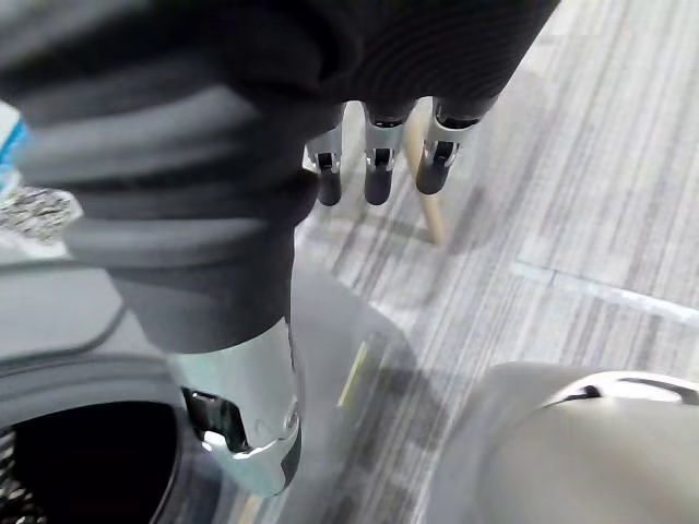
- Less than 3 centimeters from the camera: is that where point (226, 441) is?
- no
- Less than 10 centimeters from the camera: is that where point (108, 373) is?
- no
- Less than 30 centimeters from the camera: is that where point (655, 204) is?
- no
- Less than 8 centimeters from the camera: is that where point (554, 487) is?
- no
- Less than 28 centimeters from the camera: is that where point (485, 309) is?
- no
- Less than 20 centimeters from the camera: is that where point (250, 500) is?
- no
